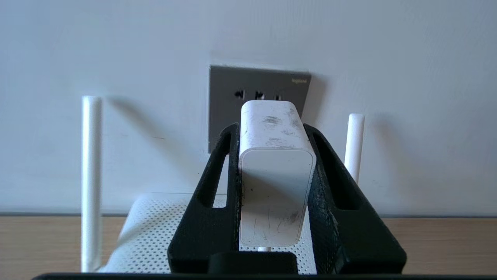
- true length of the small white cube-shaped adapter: 7.0 centimetres
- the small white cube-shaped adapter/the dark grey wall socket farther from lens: the dark grey wall socket
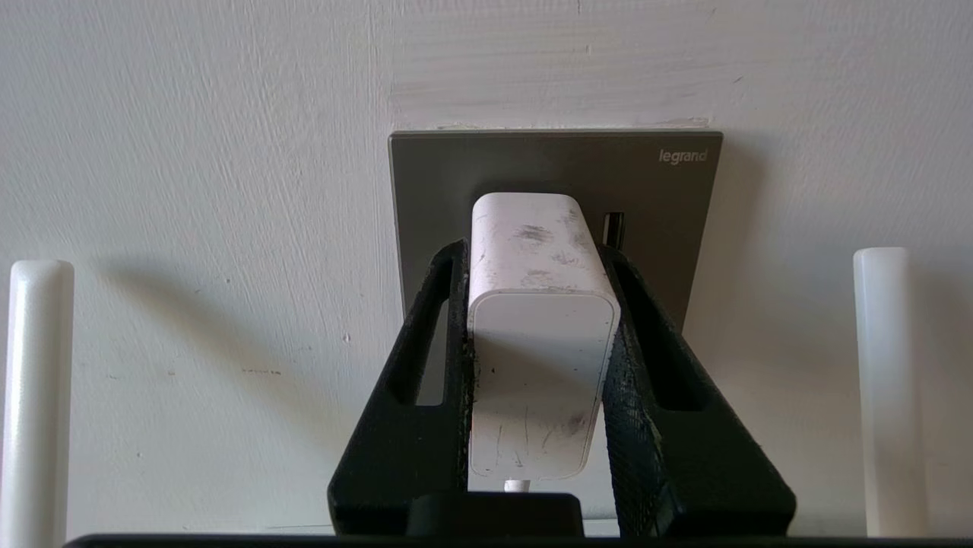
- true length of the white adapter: 7.1 centimetres
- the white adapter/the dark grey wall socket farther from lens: the dark grey wall socket
